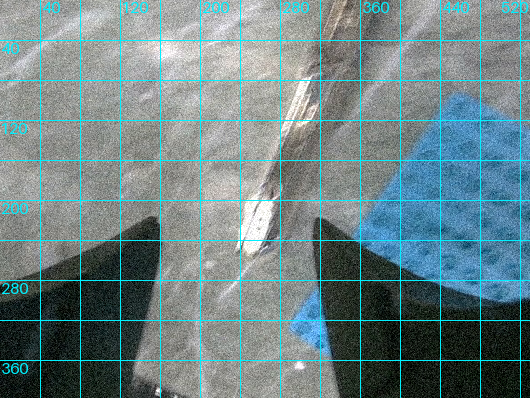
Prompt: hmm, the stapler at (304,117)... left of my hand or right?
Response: Right

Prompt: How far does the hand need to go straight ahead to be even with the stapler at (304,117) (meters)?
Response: 0.089 metres

